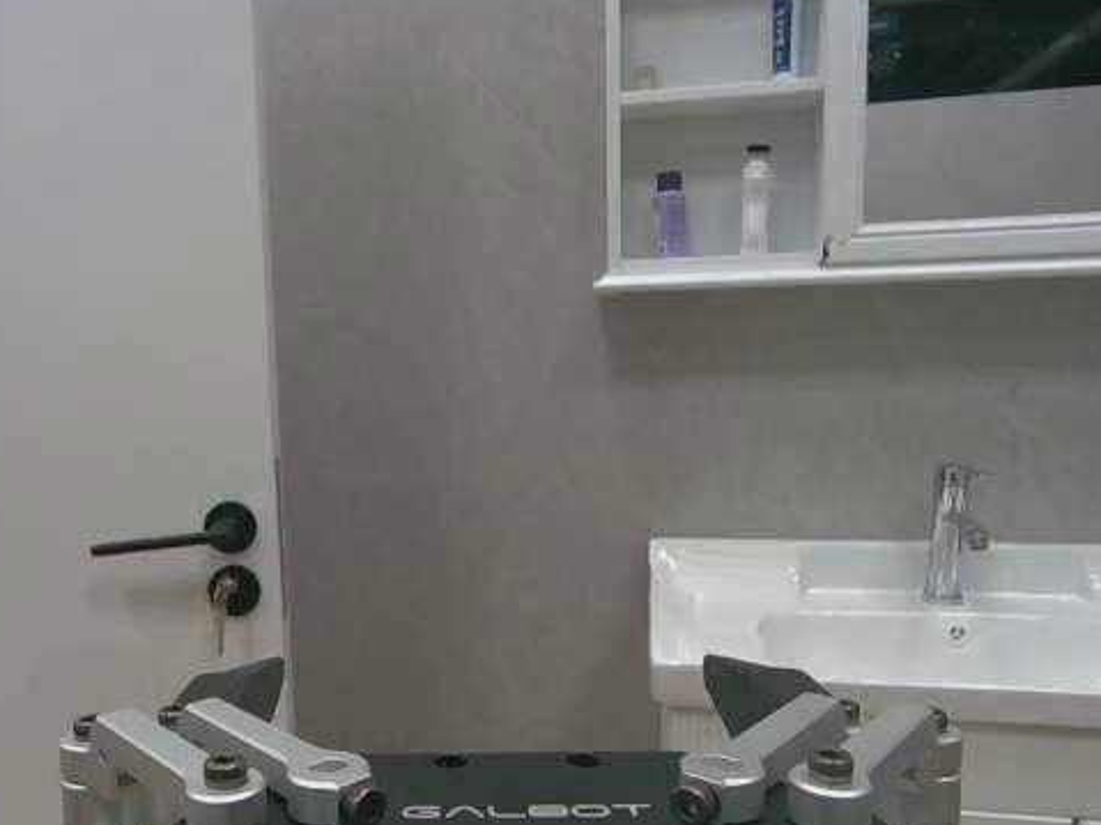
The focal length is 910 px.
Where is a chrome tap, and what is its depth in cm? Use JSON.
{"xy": [955, 529], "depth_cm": 116.4}
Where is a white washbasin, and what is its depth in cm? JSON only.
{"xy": [1046, 644], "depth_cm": 112.4}
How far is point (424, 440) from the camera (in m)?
1.381
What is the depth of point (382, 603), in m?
1.432
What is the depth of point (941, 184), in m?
1.123
